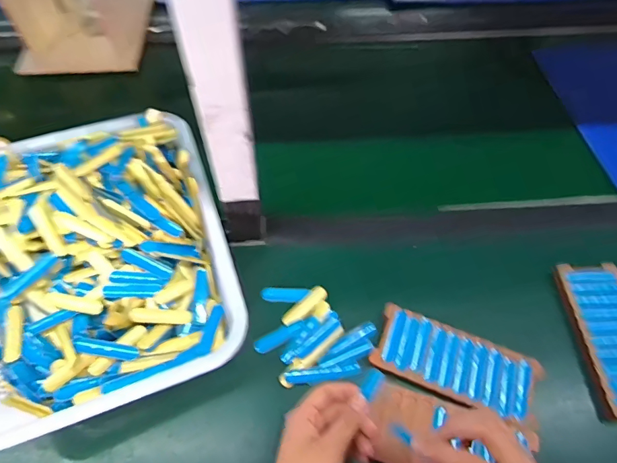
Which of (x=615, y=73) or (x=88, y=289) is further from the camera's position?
(x=615, y=73)

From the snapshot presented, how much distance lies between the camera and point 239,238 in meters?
0.535

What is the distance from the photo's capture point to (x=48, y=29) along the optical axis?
0.713 metres

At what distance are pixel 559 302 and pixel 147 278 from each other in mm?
483

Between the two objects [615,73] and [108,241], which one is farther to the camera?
[615,73]

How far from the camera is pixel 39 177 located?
0.482 meters

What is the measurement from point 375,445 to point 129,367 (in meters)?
0.253

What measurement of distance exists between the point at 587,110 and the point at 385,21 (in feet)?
1.925

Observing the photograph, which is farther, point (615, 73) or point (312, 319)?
point (615, 73)

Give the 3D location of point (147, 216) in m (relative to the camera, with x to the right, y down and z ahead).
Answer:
(-0.181, -0.017, 0.456)

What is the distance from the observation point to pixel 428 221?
1.797 ft

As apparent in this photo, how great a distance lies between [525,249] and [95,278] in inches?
20.11

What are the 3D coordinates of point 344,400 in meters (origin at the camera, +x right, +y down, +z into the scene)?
(0.032, 0.153, 0.369)

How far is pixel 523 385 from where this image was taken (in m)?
0.439

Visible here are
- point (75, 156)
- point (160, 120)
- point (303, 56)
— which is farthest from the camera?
point (303, 56)

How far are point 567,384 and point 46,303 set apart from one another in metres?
0.582

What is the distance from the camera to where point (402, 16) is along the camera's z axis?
77.8 cm

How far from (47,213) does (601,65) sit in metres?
1.103

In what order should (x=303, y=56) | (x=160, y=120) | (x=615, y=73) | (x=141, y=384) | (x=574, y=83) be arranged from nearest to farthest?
(x=141, y=384) < (x=160, y=120) < (x=303, y=56) < (x=615, y=73) < (x=574, y=83)

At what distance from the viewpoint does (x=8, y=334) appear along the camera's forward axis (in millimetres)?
417

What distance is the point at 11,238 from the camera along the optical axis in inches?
17.34

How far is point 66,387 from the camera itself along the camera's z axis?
384 mm

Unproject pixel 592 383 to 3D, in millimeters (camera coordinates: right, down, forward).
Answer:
(310, 166, 448)
